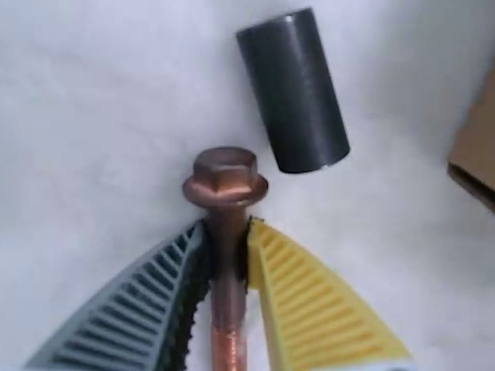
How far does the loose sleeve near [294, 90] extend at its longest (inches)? 1.5 inches
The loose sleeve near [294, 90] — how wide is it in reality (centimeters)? 2.0 centimeters
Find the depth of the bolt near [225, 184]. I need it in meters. 0.113 meters
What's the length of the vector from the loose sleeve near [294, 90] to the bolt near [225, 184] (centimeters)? 2.9 centimeters
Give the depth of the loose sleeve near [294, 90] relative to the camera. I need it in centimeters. 11.3 centimeters
